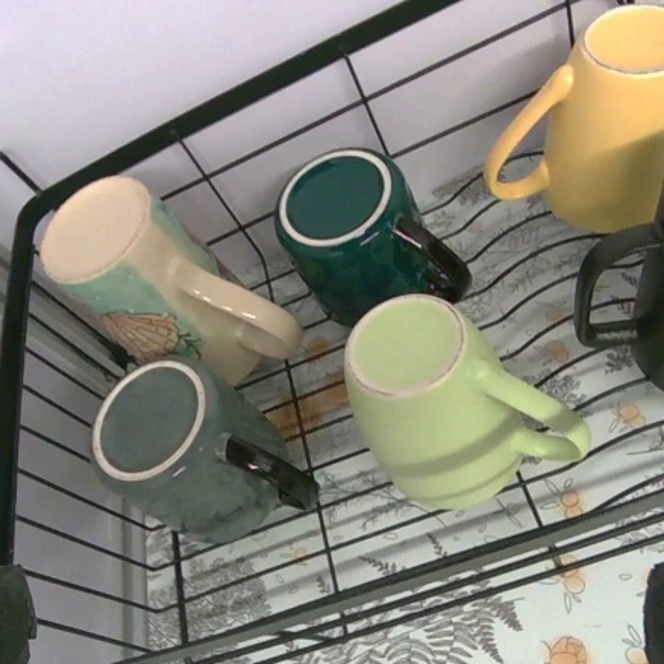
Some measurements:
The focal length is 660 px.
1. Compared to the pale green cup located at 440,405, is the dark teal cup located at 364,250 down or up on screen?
Up.
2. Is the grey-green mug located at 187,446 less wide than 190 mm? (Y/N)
Y.
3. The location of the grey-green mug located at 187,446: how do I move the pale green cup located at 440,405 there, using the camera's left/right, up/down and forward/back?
121 mm to the left / 24 mm down / 45 mm forward.
